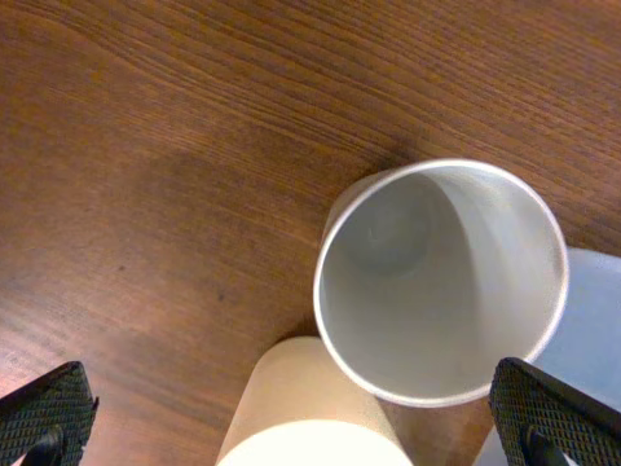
Let me check the distance from the upright pale grey cup at (x=439, y=280) to pixel (x=527, y=80). Use cm. Going straight from the upright pale grey cup at (x=439, y=280) to pixel (x=527, y=80) covers 10.3 cm.
Depth reading at the upright pale grey cup at (x=439, y=280), in cm? The camera's distance to the upright pale grey cup at (x=439, y=280) comes out to 19.3 cm.
How far into the scene is the cream cup at (x=302, y=421), counting from the camera, in cm? The estimated depth of the cream cup at (x=302, y=421) from the camera is 13.5 cm.
Tell me if pixel (x=307, y=429) is farther away than pixel (x=527, y=80). no
I want the one farther from the camera, pixel (x=44, y=58) or pixel (x=192, y=390). Of pixel (x=44, y=58) and pixel (x=192, y=390), the one farther from the camera is pixel (x=192, y=390).
depth of pixel (x=280, y=354)
Use cm. In camera coordinates, pixel (x=280, y=354) has a depth of 20.4 cm.
